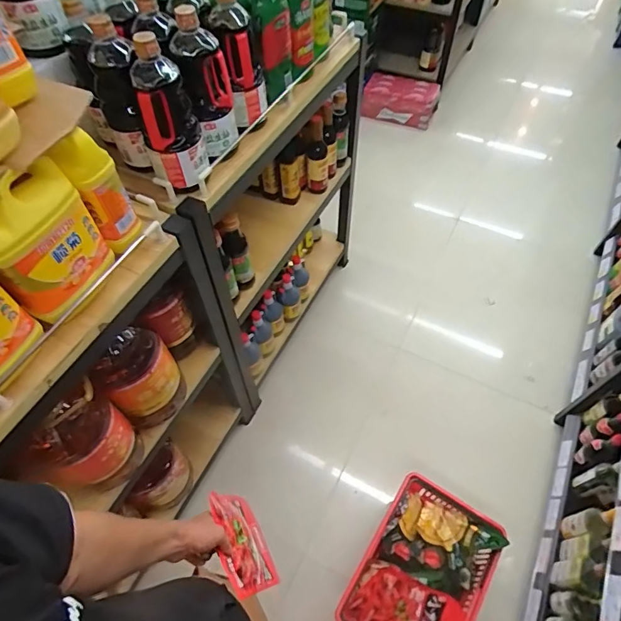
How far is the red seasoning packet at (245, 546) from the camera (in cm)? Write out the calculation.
Endpoints: (215, 492), (256, 594)
Actual size ≈ 20.0 cm
Apparent size = √((256 − 215)² + (594 − 492)²) = 110 px
Focal length ≈ 430 px
Distance = focal length × actual size ÷ apparent size = 430 × 20.0 ÷ 110 = 78.2 cm
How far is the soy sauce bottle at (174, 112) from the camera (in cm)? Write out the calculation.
Endpoints: (147, 31), (186, 191)
Actual size ≈ 26.4 cm
Apparent size = √((186 − 147)² + (191 − 31)²) = 165 px
Distance = focal length × actual size ÷ apparent size = 430 × 26.4 ÷ 165 = 68.8 cm
